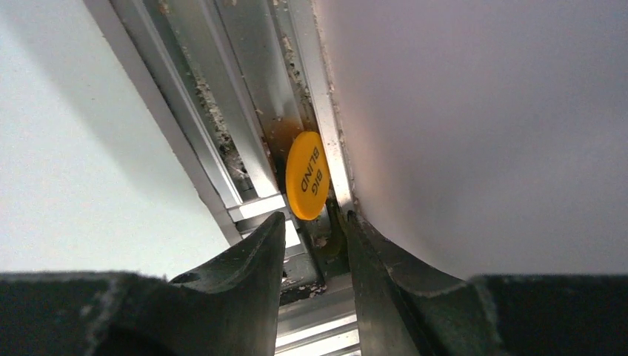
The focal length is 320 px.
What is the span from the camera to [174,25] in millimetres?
116

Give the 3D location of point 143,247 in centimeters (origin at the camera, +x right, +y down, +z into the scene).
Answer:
(-7.6, 3.0, 13.9)

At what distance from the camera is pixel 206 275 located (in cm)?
7.4

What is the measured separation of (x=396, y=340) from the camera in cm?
6.1

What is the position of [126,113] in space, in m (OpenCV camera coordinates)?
(-0.063, -0.022, 0.105)

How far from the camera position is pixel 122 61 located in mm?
98

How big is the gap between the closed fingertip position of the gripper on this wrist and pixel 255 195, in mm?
35

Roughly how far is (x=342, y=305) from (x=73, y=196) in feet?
0.523

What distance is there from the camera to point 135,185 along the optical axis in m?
0.121

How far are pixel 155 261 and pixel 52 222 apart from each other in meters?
0.042

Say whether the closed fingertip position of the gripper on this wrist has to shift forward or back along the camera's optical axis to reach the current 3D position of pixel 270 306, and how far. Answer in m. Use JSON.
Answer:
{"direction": "back", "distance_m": 0.053}

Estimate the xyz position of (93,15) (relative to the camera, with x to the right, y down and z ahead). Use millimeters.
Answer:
(-63, -46, 89)

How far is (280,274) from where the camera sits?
12.2 cm

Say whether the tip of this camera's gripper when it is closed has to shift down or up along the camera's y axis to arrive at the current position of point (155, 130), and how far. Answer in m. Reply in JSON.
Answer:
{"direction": "up", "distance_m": 0.034}

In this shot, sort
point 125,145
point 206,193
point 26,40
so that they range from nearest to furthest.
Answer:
point 26,40
point 125,145
point 206,193

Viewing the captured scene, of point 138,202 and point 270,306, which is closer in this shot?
point 270,306

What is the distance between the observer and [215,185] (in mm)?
151

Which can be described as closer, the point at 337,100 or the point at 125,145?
the point at 125,145

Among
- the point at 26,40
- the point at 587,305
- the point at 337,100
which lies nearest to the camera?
the point at 587,305

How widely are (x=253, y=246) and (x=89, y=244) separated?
0.083m

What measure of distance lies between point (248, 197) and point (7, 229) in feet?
0.308

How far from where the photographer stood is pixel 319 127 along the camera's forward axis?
0.588ft

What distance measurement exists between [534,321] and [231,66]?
12.6 cm

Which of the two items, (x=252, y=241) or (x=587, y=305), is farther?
(x=252, y=241)

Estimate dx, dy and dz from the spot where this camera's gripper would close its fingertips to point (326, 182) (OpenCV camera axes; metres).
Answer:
(0.006, -0.015, 0.044)

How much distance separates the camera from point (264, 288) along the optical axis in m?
0.085

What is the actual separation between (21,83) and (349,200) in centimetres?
16.6
